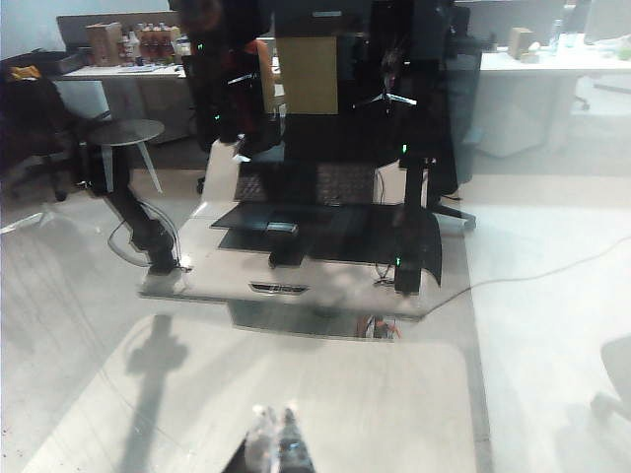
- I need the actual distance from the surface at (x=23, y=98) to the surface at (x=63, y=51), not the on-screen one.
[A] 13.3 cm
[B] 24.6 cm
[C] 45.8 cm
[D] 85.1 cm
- [D]
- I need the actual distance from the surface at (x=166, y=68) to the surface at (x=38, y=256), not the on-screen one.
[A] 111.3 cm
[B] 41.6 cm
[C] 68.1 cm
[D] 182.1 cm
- [D]
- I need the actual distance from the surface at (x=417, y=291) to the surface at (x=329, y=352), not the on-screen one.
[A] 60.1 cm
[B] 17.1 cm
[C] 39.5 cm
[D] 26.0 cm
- [D]
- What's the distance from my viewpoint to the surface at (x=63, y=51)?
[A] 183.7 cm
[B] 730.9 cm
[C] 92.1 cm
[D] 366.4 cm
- [D]
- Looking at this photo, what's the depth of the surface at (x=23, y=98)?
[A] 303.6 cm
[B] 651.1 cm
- [A]
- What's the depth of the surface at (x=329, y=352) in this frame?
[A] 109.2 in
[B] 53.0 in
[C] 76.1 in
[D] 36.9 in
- [D]
